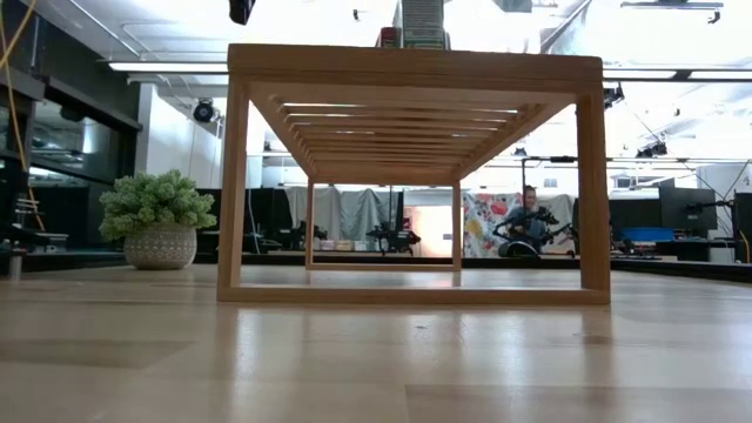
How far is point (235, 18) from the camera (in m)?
0.448
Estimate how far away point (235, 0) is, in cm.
42.7
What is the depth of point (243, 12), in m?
0.440
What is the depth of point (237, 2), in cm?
42.9
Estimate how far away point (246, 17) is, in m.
0.445
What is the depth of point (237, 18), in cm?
44.8
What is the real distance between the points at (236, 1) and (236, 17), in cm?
2.1
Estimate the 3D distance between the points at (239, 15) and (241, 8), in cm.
1.1
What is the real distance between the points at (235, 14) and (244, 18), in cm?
1.1
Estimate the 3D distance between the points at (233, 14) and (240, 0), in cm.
2.4
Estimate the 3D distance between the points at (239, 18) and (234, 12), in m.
0.008
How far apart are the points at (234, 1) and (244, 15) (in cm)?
1.9
